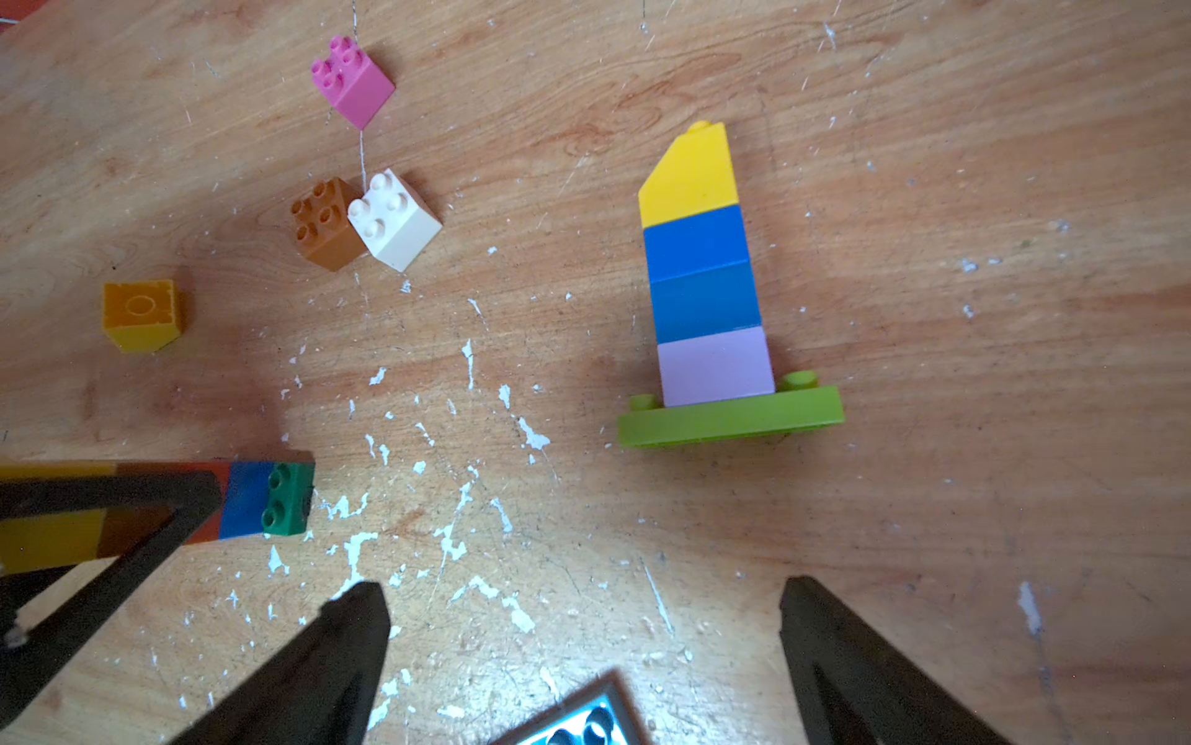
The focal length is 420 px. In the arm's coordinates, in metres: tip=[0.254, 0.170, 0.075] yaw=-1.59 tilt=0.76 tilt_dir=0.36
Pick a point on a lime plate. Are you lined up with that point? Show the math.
Lime plate: at (732, 420)
Going straight down, the gripper lands at: (642, 550)
Gap right in the picture: about 0.035 m
Gap up in the picture: about 0.041 m
Picture right, in the arm's axes = (cos(yaw), sin(yaw)) = (cos(-1.59), sin(-1.59)) = (-0.019, -1.000)
Picture up, in the arm's axes = (-sin(yaw), cos(yaw)) = (1.000, -0.019)
Move = gap right * picture right + gap up * picture up = 0.035 * (-0.019, -1.000) + 0.041 * (1.000, -0.019) = (0.040, -0.036) m
Goal = tip + move = (0.254, 0.170) + (0.040, -0.036) = (0.294, 0.134) m
Distance to move = sqrt(0.040^2 + (-0.036)^2) = 0.054 m
Lined up (within 0.02 m)? 0.054 >= 0.02, so no
